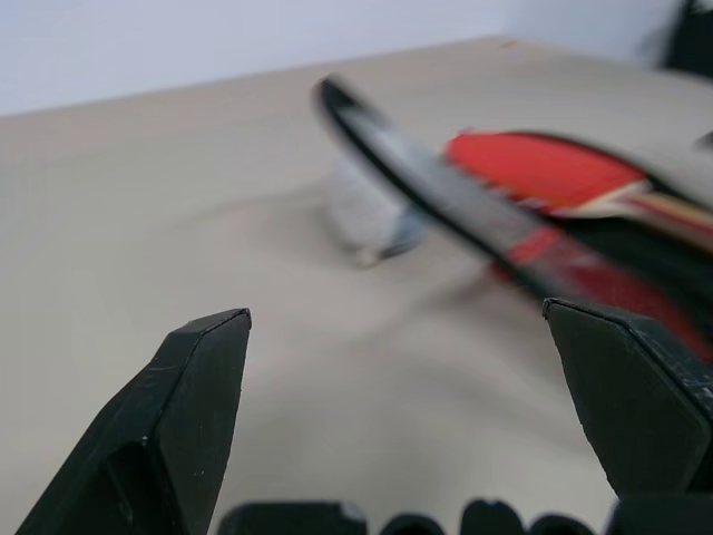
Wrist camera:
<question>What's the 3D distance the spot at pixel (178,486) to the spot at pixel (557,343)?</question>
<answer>8.3 cm.</answer>
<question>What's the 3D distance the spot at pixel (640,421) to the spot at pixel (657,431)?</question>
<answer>0.4 cm.</answer>
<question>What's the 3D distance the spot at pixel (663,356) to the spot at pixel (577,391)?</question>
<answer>2.7 cm.</answer>
